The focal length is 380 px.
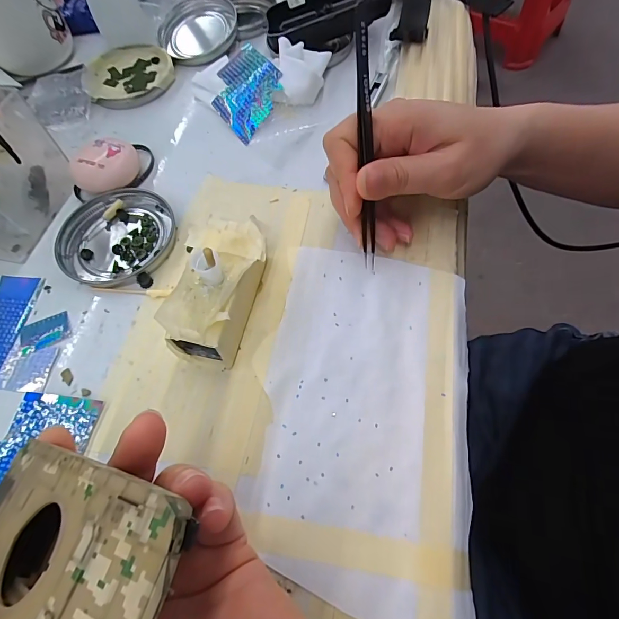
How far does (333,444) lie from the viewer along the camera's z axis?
0.641 feet

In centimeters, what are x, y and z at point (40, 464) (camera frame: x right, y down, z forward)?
(-9.2, 5.3, 13.0)

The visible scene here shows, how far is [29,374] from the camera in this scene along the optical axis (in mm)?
224

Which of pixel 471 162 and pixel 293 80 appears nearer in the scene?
pixel 471 162

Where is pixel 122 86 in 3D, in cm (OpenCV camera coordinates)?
(-17.3, -20.7, 34.8)

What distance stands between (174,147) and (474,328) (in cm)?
97.9

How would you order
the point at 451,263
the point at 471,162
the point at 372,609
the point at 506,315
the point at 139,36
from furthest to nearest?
1. the point at 506,315
2. the point at 139,36
3. the point at 451,263
4. the point at 471,162
5. the point at 372,609

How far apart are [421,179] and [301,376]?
0.128m

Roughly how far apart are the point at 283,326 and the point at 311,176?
0.122m

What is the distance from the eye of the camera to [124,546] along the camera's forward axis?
0.299 ft

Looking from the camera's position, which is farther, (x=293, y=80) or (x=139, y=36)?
(x=139, y=36)

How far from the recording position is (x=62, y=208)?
281mm

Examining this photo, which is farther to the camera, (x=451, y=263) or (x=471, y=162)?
(x=451, y=263)

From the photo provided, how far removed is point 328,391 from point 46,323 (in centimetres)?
18.3

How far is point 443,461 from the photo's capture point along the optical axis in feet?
0.607

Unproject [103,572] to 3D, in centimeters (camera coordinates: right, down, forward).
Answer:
(-4.9, 6.2, 9.0)

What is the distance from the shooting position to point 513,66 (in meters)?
1.547

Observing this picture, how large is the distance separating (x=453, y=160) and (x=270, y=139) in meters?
0.152

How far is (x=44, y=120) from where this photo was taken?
0.319 m

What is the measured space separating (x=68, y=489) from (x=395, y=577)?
0.138m

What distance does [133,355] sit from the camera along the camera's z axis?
0.742ft

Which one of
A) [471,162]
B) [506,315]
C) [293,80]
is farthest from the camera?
[506,315]

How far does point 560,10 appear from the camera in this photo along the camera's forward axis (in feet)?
4.875
